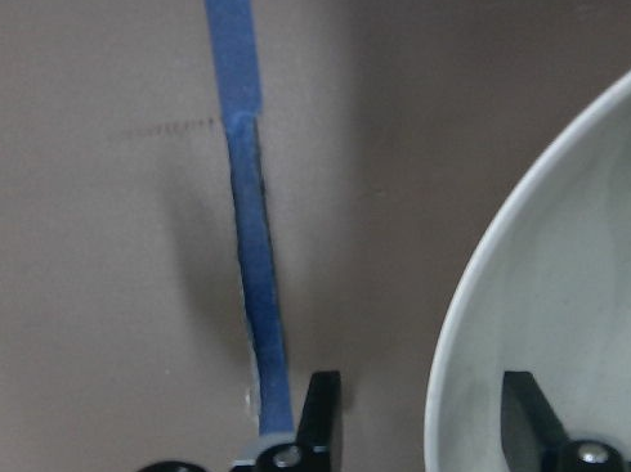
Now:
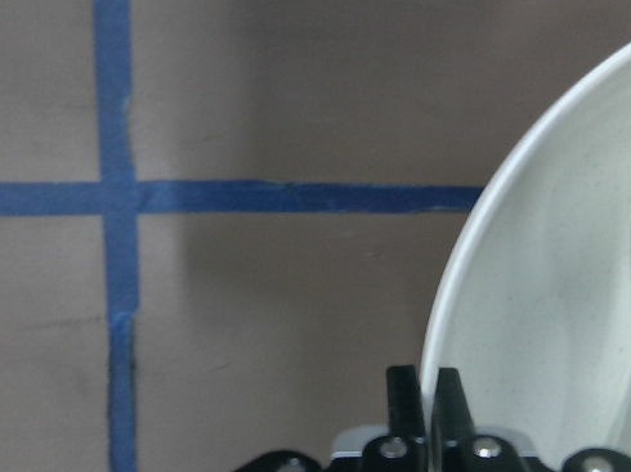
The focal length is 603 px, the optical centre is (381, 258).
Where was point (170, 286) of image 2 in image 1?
[300, 70]
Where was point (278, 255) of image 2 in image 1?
[446, 13]
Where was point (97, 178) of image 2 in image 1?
out of view
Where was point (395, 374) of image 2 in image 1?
on the gripper
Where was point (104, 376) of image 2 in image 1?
[229, 204]
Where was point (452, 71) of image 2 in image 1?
out of view
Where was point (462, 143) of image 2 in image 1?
out of view
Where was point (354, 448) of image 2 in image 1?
on the gripper
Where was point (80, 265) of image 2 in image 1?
[181, 45]
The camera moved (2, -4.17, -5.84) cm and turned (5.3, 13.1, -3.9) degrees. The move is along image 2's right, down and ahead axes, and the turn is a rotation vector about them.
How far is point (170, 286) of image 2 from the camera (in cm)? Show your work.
Match in image 1: (300, 70)
Lens distortion: small
With the camera's turn undone = (300, 70) rotated by (-5.3, -13.1, 3.9) degrees = (168, 111)
Shift in y = 111 − 286 = -175 px
Pixels from centre = 111 − 258 = -147 px
Depth = (focal length × move down − pixels from centre × move ahead) / shift = (603 × (-4.17) − (-147) × (-5.84)) / (-175) = (-2514.51 − 858.48) / (-175) = -3372.99 / (-175) = 19.3 cm
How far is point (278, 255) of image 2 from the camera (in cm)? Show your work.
Match in image 1: (446, 13)
Lens distortion: small
With the camera's turn undone = (446, 13) rotated by (-5.3, -13.1, 3.9) degrees = (322, 76)
Shift in y = 76 − 255 = -179 px
Pixels from centre = 76 − 258 = -182 px
Depth = (focal length × move down − pixels from centre × move ahead) / shift = (603 × (-4.17) − (-182) × (-5.84)) / (-179) = (-2514.51 − 1062.88) / (-179) = -3577.39 / (-179) = 20.0 cm
